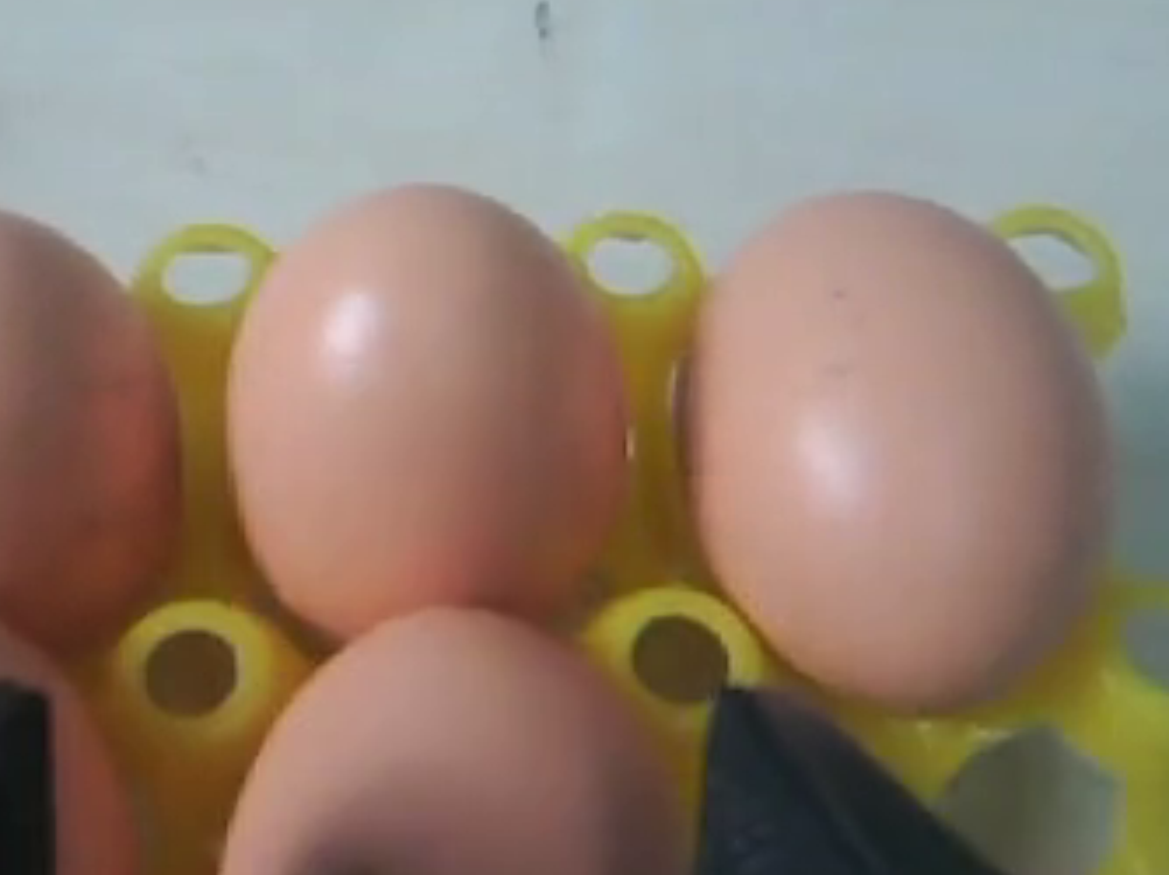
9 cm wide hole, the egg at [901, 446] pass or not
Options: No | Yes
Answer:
Yes
